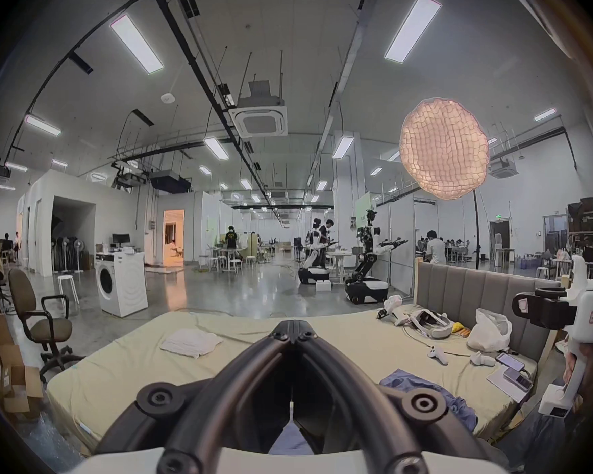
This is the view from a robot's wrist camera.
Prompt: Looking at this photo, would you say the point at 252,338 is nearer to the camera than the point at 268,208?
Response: Yes.

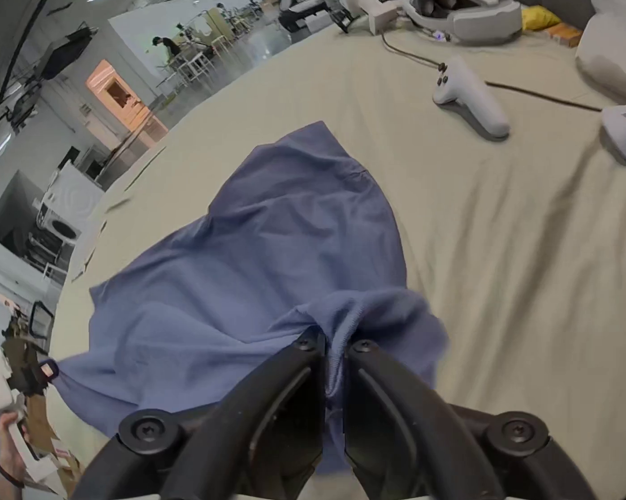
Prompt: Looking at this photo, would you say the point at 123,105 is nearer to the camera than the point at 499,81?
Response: No.

